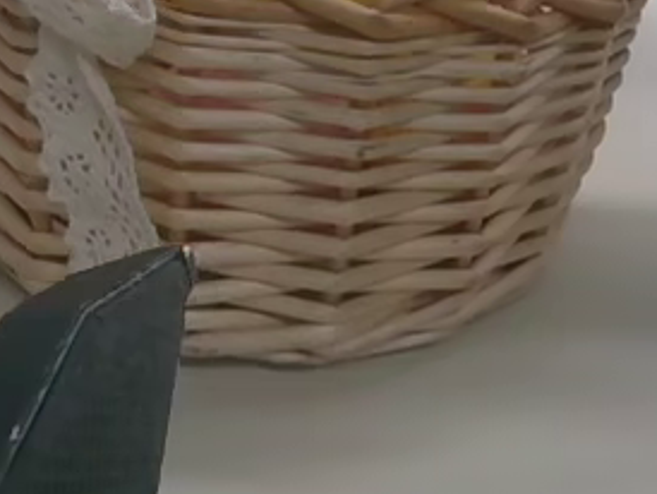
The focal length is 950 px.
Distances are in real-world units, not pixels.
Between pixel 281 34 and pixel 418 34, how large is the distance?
0.02 meters

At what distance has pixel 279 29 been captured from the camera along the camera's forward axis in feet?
0.53

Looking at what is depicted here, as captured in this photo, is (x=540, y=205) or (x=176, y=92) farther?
(x=540, y=205)

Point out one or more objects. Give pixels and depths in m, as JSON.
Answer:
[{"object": "basket", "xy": [293, 181], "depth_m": 0.182}]

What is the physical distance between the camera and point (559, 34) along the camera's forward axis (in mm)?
187

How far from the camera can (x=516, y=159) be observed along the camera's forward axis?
7.97 inches

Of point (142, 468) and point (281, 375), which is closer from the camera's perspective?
point (142, 468)

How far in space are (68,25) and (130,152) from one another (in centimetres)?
2.7

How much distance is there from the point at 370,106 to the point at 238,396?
7.7cm

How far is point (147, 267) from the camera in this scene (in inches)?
3.71

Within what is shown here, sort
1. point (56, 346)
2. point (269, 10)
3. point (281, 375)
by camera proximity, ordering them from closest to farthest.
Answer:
point (56, 346) → point (269, 10) → point (281, 375)

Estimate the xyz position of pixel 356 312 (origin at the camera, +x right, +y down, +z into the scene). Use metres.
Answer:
(0.006, 0.014, 0.207)

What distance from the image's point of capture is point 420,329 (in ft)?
0.73

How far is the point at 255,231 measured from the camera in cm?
18.8

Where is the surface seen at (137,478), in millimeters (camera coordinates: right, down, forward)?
(-17, 21, 87)

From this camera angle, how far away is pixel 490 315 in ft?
0.81

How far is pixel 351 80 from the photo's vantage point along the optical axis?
170 mm

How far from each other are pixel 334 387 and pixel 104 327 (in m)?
0.14
